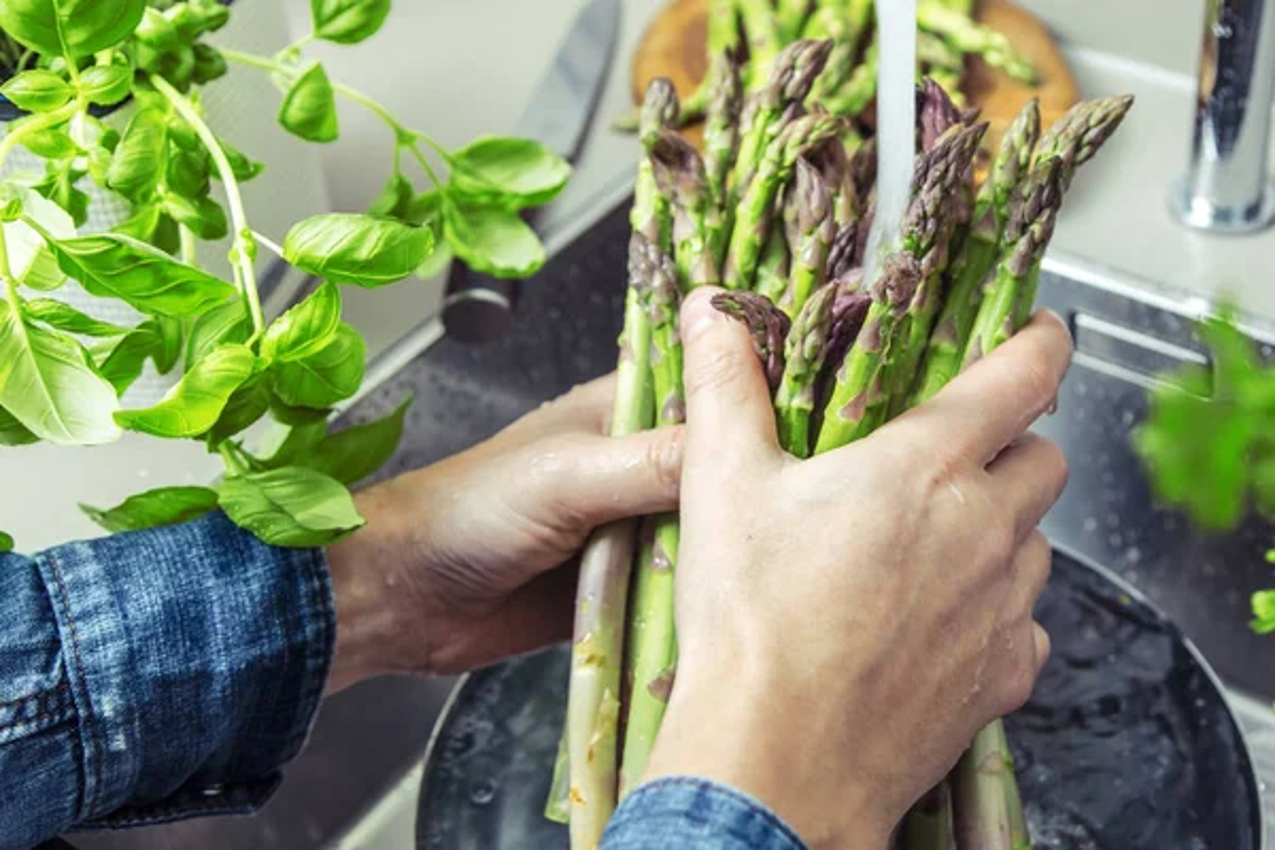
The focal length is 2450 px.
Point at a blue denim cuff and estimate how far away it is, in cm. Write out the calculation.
Position in the image: (188, 666)
Endpoints: (149, 823), (222, 515)
Apparent size = sqrt((222 - 149)**2 + (823 - 515)**2) = 317 px
True size ~ 10.6 cm
Distance = focal length * true size / apparent size = 2450 * 10.6 / 317 = 81.9 cm
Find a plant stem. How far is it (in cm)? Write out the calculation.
Position in the image: (232, 198)
Endpoints: (160, 77), (264, 328)
Apparent size = sqrt((264 - 160)**2 + (328 - 77)**2) = 272 px
True size ~ 8.3 cm
Distance = focal length * true size / apparent size = 2450 * 8.3 / 272 = 74.8 cm
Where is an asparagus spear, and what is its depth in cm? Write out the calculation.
Position in the image: (668, 528)
Endpoints: (634, 787), (664, 256)
Apparent size = sqrt((664 - 634)**2 + (787 - 256)**2) = 532 px
True size ~ 18.4 cm
Distance = focal length * true size / apparent size = 2450 * 18.4 / 532 = 84.7 cm
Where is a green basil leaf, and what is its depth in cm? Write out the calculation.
Position in the image: (139, 275)
Endpoints: (49, 247), (228, 300)
Apparent size = sqrt((228 - 49)**2 + (300 - 247)**2) = 187 px
True size ~ 5.4 cm
Distance = focal length * true size / apparent size = 2450 * 5.4 / 187 = 70.7 cm
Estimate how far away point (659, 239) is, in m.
0.888
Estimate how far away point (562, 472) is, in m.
0.846
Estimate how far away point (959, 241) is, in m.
0.864
